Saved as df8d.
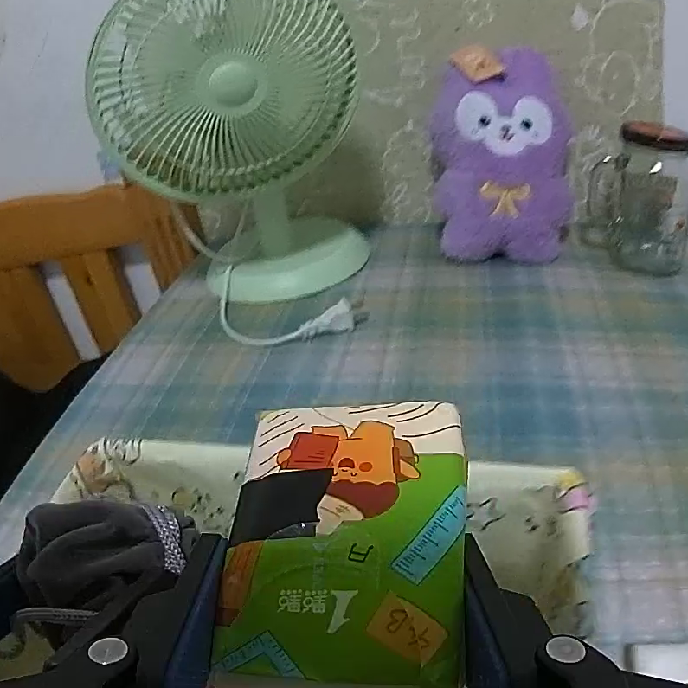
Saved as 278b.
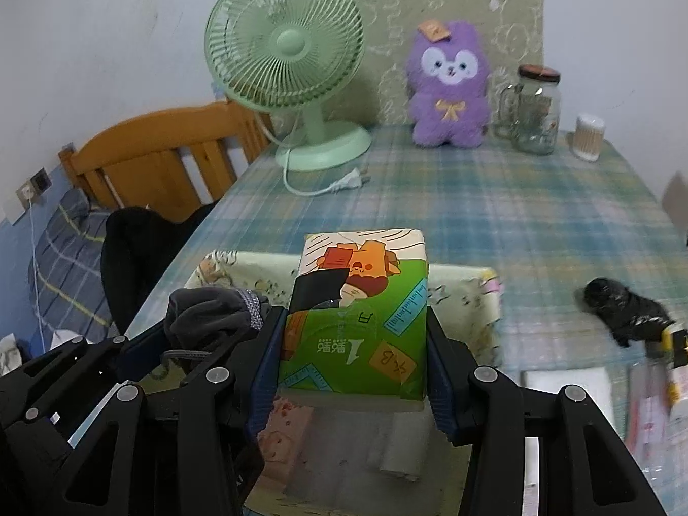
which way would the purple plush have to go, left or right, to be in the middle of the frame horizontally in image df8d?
Left
